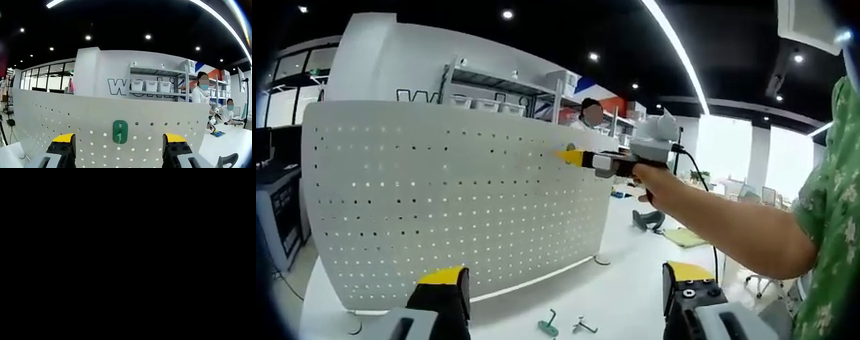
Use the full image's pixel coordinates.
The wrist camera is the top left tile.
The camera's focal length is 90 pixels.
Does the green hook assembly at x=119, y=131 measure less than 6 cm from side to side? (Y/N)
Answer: Y
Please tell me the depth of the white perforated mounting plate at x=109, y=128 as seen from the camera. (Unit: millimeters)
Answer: 147 mm
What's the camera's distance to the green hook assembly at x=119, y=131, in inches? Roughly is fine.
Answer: 6 in
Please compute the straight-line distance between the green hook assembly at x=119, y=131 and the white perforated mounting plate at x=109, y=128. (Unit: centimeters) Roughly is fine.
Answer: 2 cm
